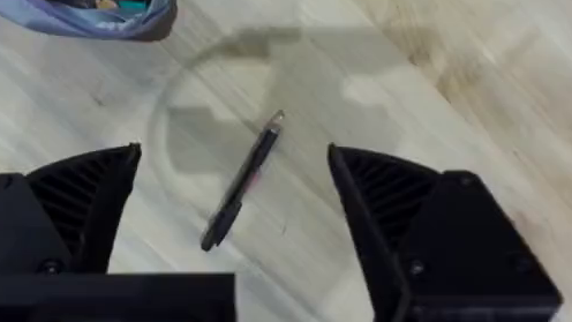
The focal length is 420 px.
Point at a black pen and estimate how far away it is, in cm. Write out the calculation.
Pixel: (245, 181)
Endpoints: (205, 251), (283, 112)
Size in pixels = √((283 - 205)² + (251 - 112)²) = 159 px
True size ≈ 14.7 cm
Depth = focal length · true size / size in pixels = 420 · 14.7 / 159 = 38.8 cm
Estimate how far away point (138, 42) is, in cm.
35.9
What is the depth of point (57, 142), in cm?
38.0
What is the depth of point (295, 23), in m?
0.351
